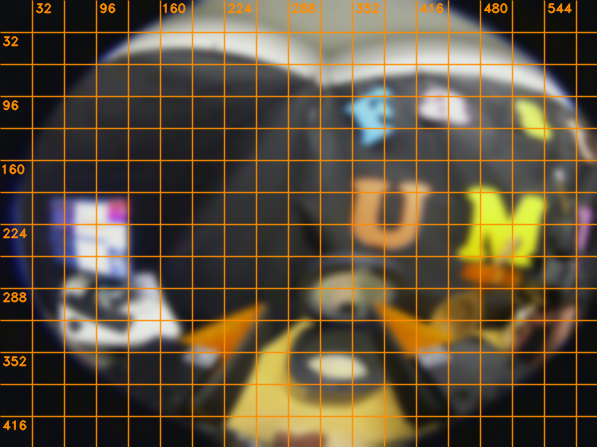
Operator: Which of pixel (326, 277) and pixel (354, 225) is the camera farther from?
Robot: pixel (354, 225)
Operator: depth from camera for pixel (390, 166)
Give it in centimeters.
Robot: ~69.1 cm
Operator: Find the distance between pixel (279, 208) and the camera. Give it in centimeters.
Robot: ~88.1 cm
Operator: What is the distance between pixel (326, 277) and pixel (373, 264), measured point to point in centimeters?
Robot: ~8.8 cm
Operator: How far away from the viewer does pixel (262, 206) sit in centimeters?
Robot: ~83.8 cm
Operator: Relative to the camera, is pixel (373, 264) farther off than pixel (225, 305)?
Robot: no
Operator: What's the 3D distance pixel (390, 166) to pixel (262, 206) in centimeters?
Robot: ~56.2 cm
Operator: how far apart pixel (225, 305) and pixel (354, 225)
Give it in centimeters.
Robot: ~71.2 cm
